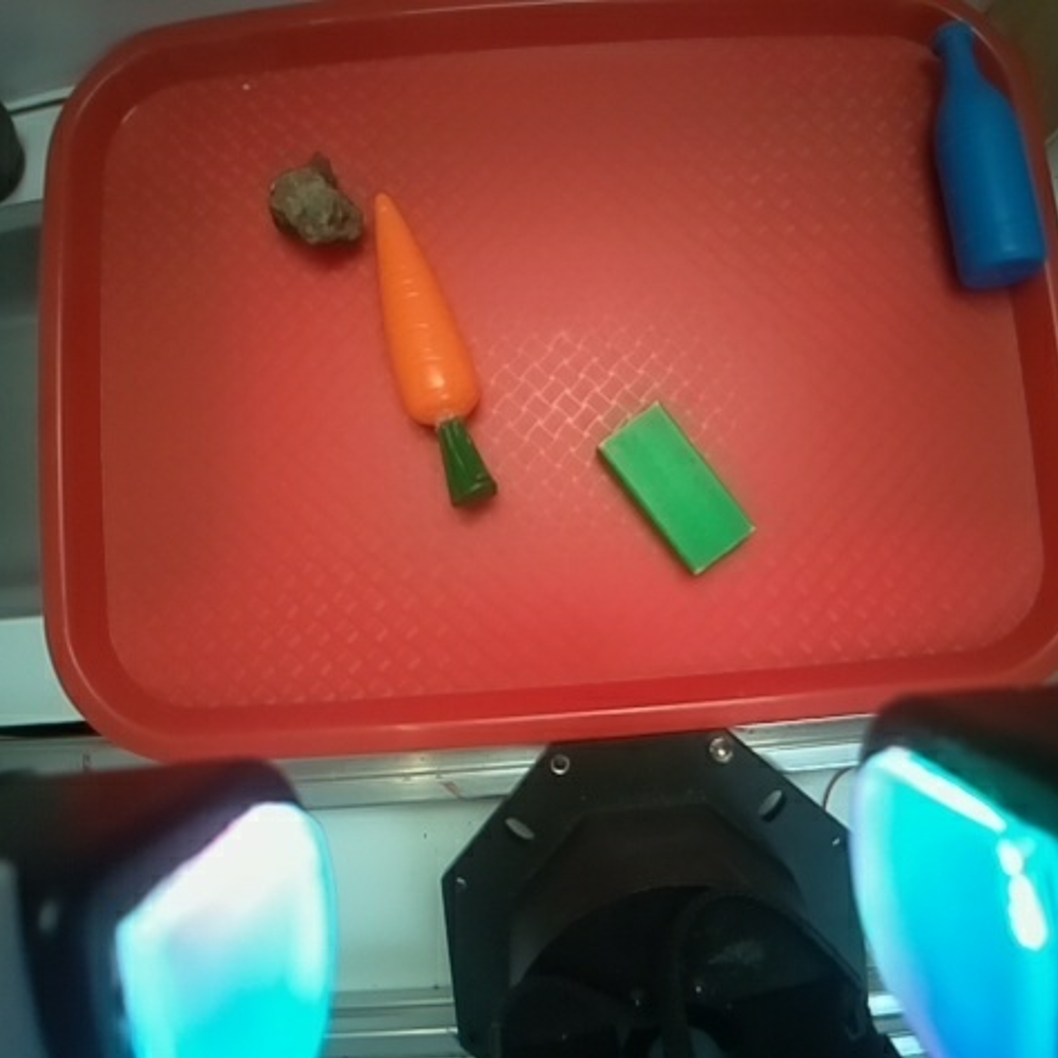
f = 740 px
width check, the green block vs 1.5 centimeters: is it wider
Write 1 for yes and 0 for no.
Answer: 1
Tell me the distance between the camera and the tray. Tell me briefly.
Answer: Measured from the camera, the tray is 26.8 centimeters away.
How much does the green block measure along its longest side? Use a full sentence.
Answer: The span of the green block along its longest direction is 6.3 centimeters.
